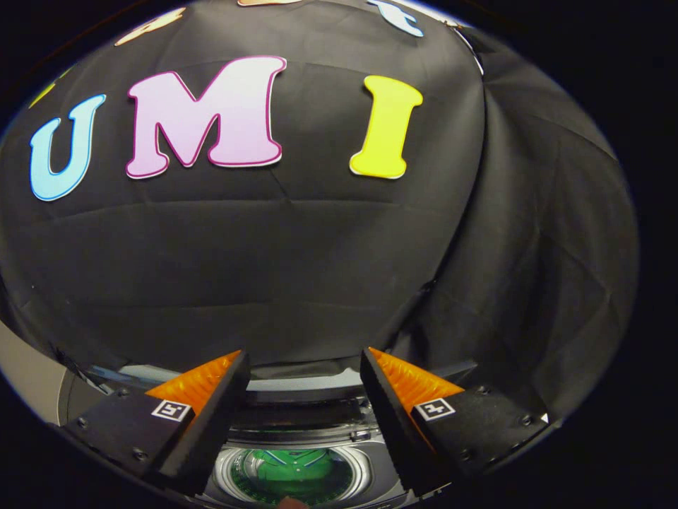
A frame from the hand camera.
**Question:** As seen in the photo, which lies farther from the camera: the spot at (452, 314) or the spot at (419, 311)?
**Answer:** the spot at (419, 311)

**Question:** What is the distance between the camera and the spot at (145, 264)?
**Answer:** 43.2 cm

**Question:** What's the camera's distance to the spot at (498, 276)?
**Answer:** 55.3 cm

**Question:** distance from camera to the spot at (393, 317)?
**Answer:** 80.7 cm

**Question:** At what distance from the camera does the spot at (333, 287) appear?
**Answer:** 64.6 cm

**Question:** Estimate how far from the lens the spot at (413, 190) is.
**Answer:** 56.5 cm

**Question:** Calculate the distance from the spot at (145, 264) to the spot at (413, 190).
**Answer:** 72.2 cm

